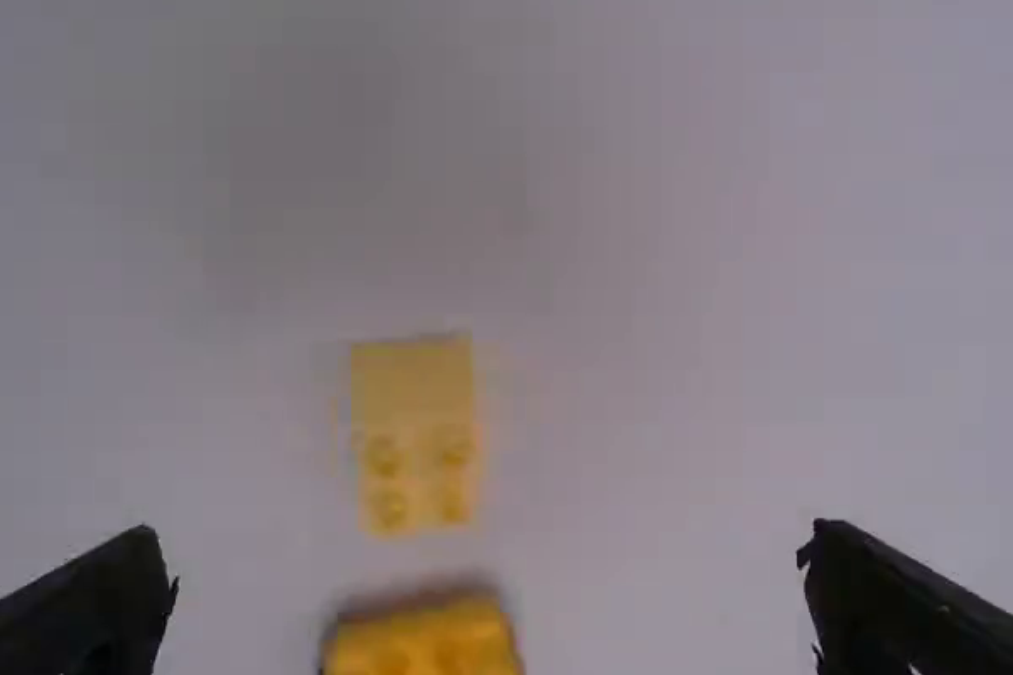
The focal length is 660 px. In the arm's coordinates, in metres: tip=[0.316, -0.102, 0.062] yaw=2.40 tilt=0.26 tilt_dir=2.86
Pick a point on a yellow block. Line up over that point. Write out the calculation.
Yellow block: at (414, 436)
Spot straight below the gripper: (412, 343)
Offset right in the picture ≈ -0.003 m
Offset up in the picture ≈ -0.019 m
Picture right, in the arm's axes = (cos(yaw), sin(yaw)) = (cos(2.40), sin(2.40)) = (-0.737, 0.675)
Picture up, in the arm's axes = (-sin(yaw), cos(yaw)) = (-0.675, -0.737)
Move = offset right * picture right + offset up * picture up = -0.003 * (-0.737, 0.675) + (-0.019) * (-0.675, -0.737) = (0.015, 0.012) m
New position = tip + move = (0.316, -0.102) + (0.015, 0.012) = (0.331, -0.090) m
Length of the move = sqrt(0.015^2 + 0.012^2) = 0.019 m
Lined up before the move (within 0.02 m)? 0.019 < 0.02, so yes
